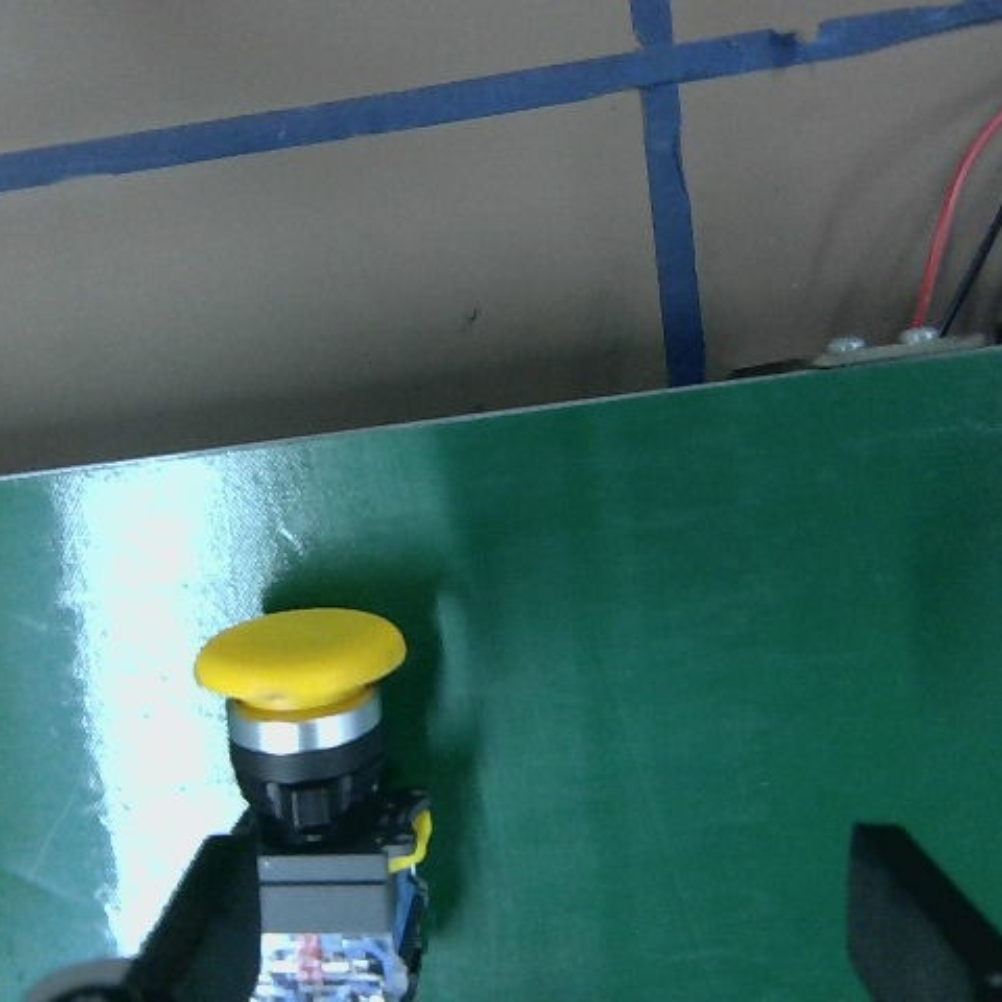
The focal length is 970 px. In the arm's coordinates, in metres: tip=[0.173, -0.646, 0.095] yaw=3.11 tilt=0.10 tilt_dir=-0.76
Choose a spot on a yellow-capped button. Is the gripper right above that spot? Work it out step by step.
Yellow-capped button: pixel (307, 658)
Going straight down, the gripper lands at: (548, 768)
Error right in the picture ≈ -0.045 m
Error up in the picture ≈ 0.029 m
Picture right, in the arm's axes = (cos(yaw), sin(yaw)) = (cos(3.11), sin(3.11)) = (-1.000, 0.032)
Picture up, in the arm's axes = (-sin(yaw), cos(yaw)) = (-0.032, -1.000)
Move = error right × picture right + error up × picture up = -0.045 × (-1.000, 0.032) + 0.029 × (-0.032, -1.000) = (0.044, -0.030) m
New position = tip + move = (0.173, -0.646) + (0.044, -0.030) = (0.217, -0.676) m
Length of the move = √(0.044² + (-0.030)²) = 0.053 m
Lined up (within 0.02 m)? 0.053 ≥ 0.02, so no
